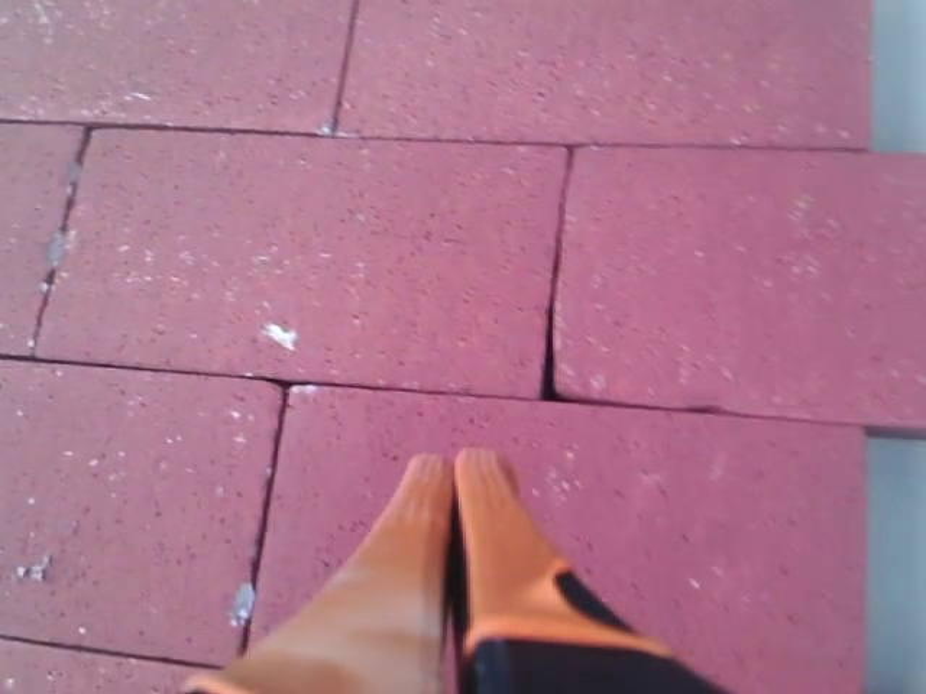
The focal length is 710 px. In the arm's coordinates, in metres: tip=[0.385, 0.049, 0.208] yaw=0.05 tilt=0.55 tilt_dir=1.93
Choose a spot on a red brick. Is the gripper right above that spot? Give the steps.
Red brick: at (547, 71)
Where the gripper would land: (529, 463)
Gap right in the image ≈ 0.008 m
Gap up in the image ≈ 0.177 m
Image right, in the arm's axes = (cos(yaw), sin(yaw)) = (cos(0.05), sin(0.05)) = (0.999, 0.050)
Image up, in the arm's axes = (-sin(yaw), cos(yaw)) = (-0.050, 0.999)
Move = gap right × image right + gap up × image up = 0.008 × (0.999, 0.050) + 0.177 × (-0.050, 0.999) = (-0.001, 0.177) m
New position = tip + move = (0.385, 0.049) + (-0.001, 0.177) = (0.384, 0.226) m
Length of the move = √((-0.001)² + 0.177²) = 0.177 m
Lined up (within 0.02 m)? 0.177 ≥ 0.02, so no
